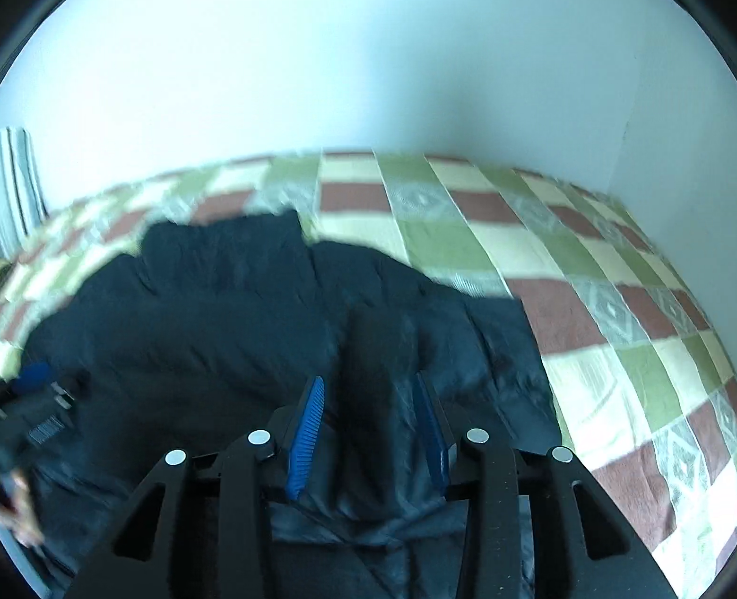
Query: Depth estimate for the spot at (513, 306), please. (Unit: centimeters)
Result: About 21.7 cm.
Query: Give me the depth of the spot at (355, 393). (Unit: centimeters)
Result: I'd say 16.6 cm.
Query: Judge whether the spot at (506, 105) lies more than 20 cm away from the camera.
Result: yes
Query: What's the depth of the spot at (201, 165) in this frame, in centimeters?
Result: 53.1 cm.
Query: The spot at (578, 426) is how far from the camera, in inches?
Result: Depth: 6.7 in.
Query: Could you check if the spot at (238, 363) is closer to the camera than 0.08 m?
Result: no
